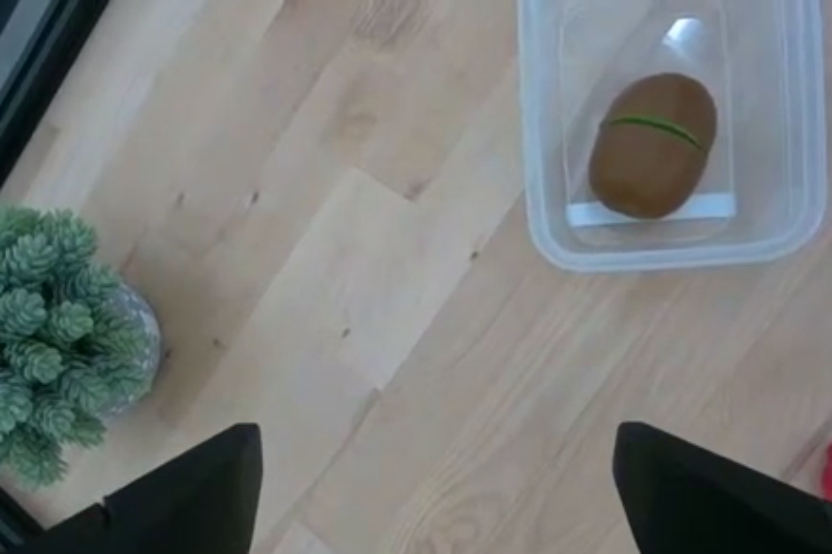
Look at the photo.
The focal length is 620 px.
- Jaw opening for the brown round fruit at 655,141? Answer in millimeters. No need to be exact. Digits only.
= 48
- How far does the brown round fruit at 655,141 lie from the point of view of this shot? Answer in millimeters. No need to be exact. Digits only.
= 273
